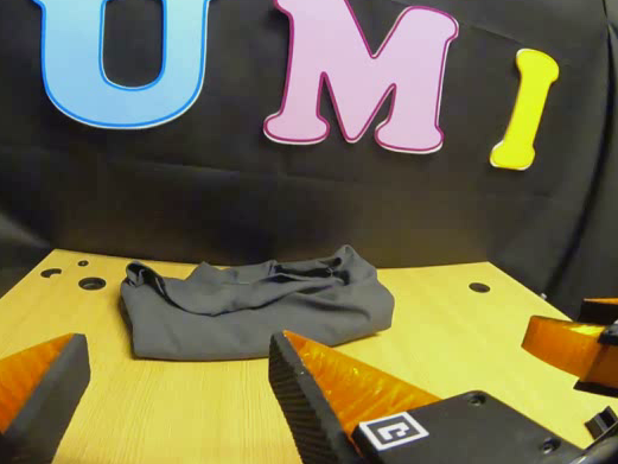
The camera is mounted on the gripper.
Q1. camera to the surface at <135, 159> distance pls
1) 32.0 centimeters
2) 113.6 centimeters
3) 60.3 centimeters
A1. 3)

Q2. How distant is the surface at <428, 344> from the surface at <133, 96>?
1) 69.2 centimeters
2) 125.4 centimeters
3) 227.4 centimeters
A2. 1)

Q3. Quick one: the surface at <250, 267> or the surface at <133, 96>, which is farther out from the camera?
1) the surface at <133, 96>
2) the surface at <250, 267>
A3. 2)

Q4. What's the camera depth reading for the surface at <478, 279>?
1) 87.8 centimeters
2) 178.9 centimeters
3) 21.2 centimeters
4) 43.1 centimeters
A4. 1)

Q5. Report the depth difference of the surface at <473, 169> with respect to the surface at <428, 344>.
1) 23.6 centimeters
2) 4.5 centimeters
3) 13.6 centimeters
4) 7.8 centimeters
A5. 3)

Q6. Compute the norm of the vector from the surface at <478, 279> to the surface at <135, 159>.
1) 83.2 centimeters
2) 56.9 centimeters
A6. 1)

Q7. Camera distance of the surface at <438, 42>?
1) 93.8 centimeters
2) 58.1 centimeters
3) 151.4 centimeters
A7. 2)

Q8. For the log: distance between the surface at <250, 267> and the surface at <473, 169>?
1) 51.7 centimeters
2) 80.1 centimeters
A8. 1)

